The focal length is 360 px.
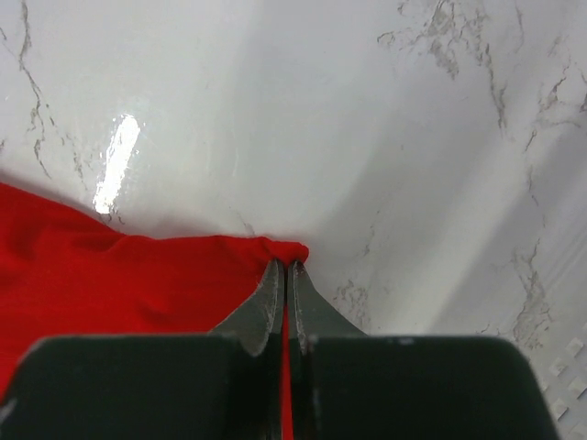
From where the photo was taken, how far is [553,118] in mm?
139

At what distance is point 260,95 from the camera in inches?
5.37

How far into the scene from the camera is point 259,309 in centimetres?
9.4

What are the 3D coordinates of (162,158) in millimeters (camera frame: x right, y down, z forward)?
(-51, -25, 142)

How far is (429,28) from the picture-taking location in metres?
0.131

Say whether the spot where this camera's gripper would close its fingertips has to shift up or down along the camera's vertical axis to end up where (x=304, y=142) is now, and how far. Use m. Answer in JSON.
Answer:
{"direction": "up", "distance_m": 0.052}

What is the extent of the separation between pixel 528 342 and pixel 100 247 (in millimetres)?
195

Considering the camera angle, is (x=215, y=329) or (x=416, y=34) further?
(x=416, y=34)

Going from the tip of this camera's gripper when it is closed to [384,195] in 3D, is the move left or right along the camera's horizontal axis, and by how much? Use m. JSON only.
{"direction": "right", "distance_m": 0.040}

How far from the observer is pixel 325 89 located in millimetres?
136

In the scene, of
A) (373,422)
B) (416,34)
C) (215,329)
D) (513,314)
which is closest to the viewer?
(373,422)

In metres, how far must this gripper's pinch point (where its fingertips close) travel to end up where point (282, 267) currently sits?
0.010

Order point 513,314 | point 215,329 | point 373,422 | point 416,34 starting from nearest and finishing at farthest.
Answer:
point 373,422 → point 215,329 → point 416,34 → point 513,314

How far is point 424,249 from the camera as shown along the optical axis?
153 millimetres

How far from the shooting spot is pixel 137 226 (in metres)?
0.149

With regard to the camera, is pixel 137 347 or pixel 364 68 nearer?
pixel 137 347

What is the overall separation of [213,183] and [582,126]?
0.149m

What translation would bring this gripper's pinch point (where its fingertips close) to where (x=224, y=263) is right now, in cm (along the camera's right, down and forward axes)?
(-2.7, -0.3, 0.2)

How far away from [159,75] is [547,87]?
148 millimetres

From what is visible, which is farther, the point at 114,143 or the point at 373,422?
the point at 114,143

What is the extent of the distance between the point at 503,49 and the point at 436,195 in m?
0.059

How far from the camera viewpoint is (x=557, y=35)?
0.132 meters

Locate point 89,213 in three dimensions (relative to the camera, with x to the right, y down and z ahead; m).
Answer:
(-0.084, -0.003, 0.148)

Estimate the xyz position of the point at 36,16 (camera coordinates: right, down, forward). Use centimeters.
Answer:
(-9.3, -7.4, 12.9)

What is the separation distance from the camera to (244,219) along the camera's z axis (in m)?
0.149

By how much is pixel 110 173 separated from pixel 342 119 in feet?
0.312

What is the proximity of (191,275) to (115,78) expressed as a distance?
0.082m
